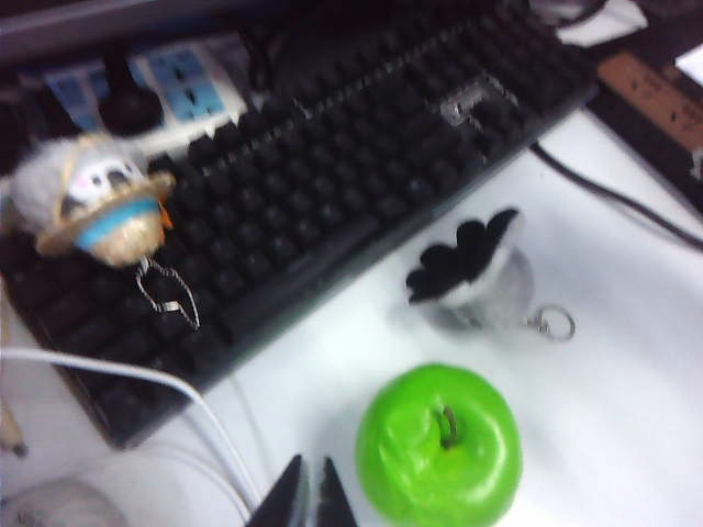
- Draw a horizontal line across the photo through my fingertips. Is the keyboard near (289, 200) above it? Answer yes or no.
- Yes.
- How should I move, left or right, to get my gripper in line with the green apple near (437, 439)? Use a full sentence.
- The green apple near (437, 439) is positioned to the gripper's right.
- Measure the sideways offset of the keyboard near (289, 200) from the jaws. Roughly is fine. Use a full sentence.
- To line the gripper up with the keyboard near (289, 200), it needs to move 4 centimeters to the left.
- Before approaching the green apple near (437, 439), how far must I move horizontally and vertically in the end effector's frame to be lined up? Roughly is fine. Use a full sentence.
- Move the gripper 4 centimeters to the right and 10 centimeters down.
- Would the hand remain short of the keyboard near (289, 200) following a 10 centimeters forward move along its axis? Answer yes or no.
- yes
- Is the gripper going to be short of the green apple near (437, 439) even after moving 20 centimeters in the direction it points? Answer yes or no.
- no
